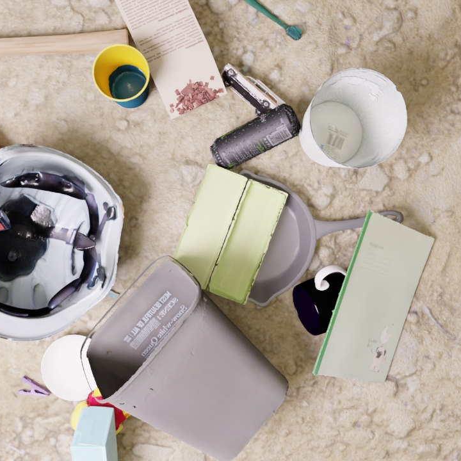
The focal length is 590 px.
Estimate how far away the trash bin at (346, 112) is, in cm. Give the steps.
Edge pixels: (302, 118), (407, 118)
Actual span ≈ 15.4 cm
Span in the image = 407 - 302 = 105 px
Depth = focal length × actual span / span in the image = 590 × 15.4 / 105 = 86.5 cm
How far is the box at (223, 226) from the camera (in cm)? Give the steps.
Edge pixels: (248, 178), (204, 289)
Actual span ≈ 18.5 cm
Span in the image = √((248 - 204)² + (289 - 178)²) = 119 px
Depth = focal length × actual span / span in the image = 590 × 18.5 / 119 = 91.7 cm
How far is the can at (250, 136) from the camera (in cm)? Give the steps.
Edge pixels: (213, 158), (296, 115)
Actual span ≈ 14.3 cm
Span in the image = √((296 - 213)² + (158 - 115)²) = 93 px
Depth = focal length × actual span / span in the image = 590 × 14.3 / 93 = 90.7 cm
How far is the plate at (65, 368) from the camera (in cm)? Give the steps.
Edge pixels: (70, 334), (70, 401)
Actual span ≈ 10.5 cm
Span in the image = 401 - 334 = 67 px
Depth = focal length × actual span / span in the image = 590 × 10.5 / 67 = 92.5 cm
